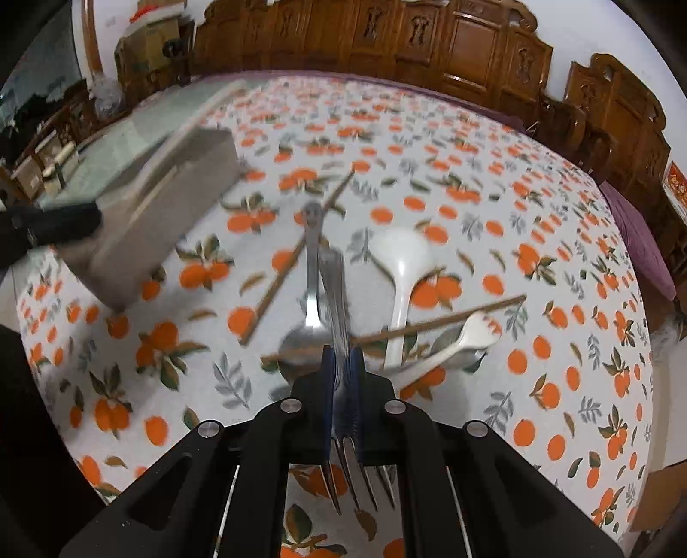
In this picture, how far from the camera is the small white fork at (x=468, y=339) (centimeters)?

The camera's distance to the small white fork at (x=468, y=339) comes out to 15.0 cm.

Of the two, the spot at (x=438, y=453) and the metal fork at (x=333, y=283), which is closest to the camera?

Between the spot at (x=438, y=453) and the metal fork at (x=333, y=283), the one that comes first in depth is the spot at (x=438, y=453).

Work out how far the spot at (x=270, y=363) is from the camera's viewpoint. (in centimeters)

The spot at (x=270, y=363) has a depth from the camera of 15.8 cm.

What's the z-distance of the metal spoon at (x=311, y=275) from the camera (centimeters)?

The camera's distance to the metal spoon at (x=311, y=275) comes out to 19.0 cm.

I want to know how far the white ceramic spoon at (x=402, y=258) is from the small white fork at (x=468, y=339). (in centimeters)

In the real scene, the white ceramic spoon at (x=402, y=258) and the small white fork at (x=468, y=339) are separated by 7.2 cm, point to point.

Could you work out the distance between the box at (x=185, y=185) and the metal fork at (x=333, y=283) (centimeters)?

The estimated distance from the metal fork at (x=333, y=283) to the box at (x=185, y=185) is 15.8 cm.

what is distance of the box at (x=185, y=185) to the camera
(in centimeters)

The range from the camera to the box at (x=185, y=185) is 19.0 cm.

